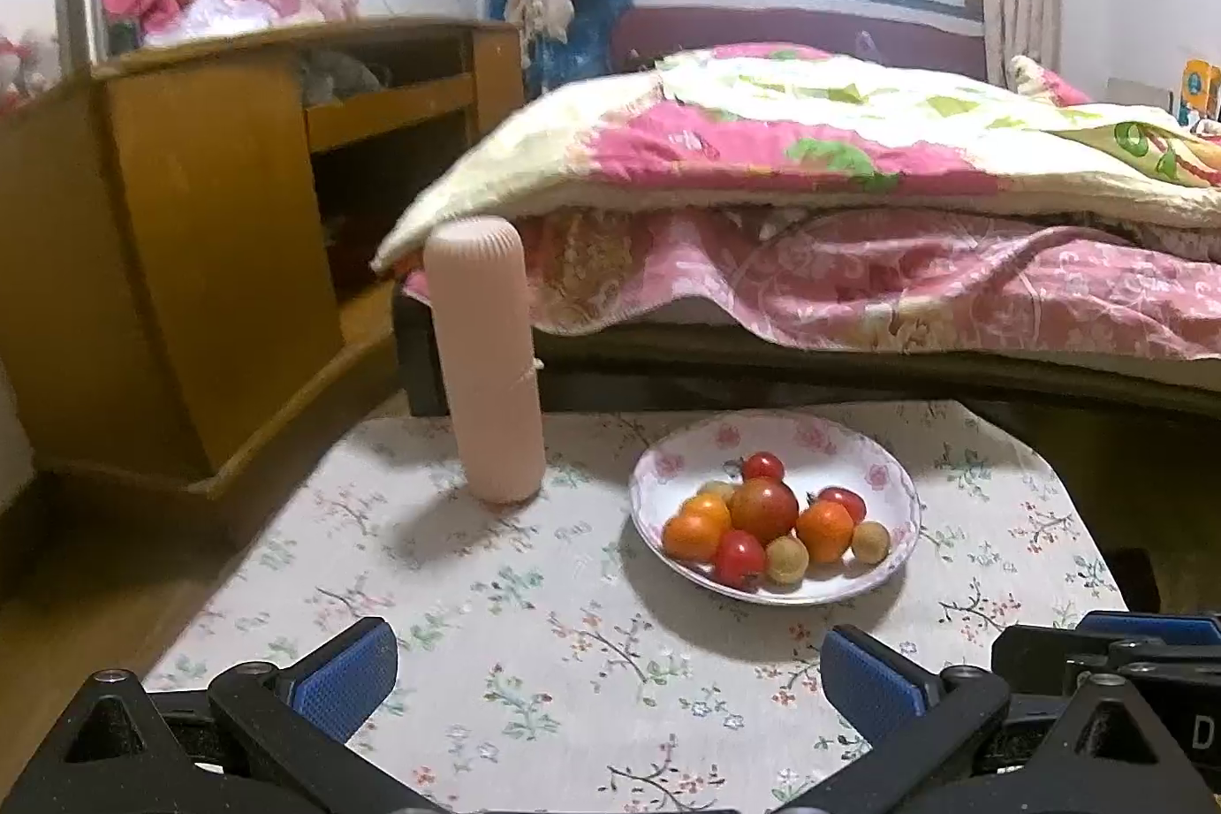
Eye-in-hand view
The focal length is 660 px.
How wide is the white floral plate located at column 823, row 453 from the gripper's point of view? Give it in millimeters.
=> 181
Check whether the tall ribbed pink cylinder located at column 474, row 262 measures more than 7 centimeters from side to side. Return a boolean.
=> False
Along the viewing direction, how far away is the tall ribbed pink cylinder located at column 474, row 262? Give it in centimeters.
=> 35
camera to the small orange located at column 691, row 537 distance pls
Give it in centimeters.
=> 36
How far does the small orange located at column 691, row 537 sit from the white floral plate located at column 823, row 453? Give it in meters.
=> 0.15
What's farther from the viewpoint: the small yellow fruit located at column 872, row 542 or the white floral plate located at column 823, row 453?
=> white floral plate
